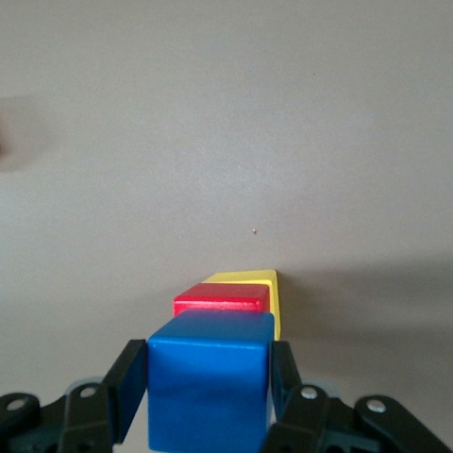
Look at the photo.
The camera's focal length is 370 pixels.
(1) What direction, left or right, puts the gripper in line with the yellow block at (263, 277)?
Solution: right
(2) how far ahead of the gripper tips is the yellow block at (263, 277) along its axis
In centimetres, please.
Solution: around 9.6 cm
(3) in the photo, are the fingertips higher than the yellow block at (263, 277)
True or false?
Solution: false
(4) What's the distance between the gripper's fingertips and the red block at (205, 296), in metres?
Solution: around 0.042 m
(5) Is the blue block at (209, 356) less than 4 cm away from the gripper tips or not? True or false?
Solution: true
